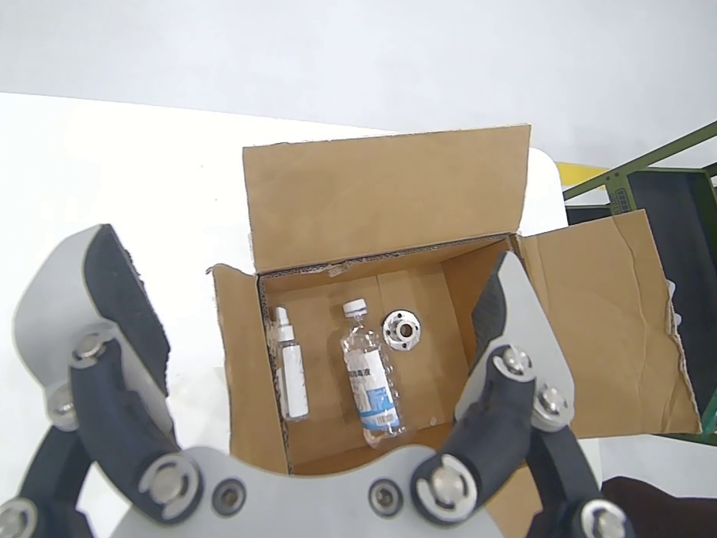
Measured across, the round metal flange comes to 56 mm.
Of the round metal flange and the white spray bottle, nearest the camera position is the white spray bottle.
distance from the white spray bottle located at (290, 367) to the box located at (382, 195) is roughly 245 mm
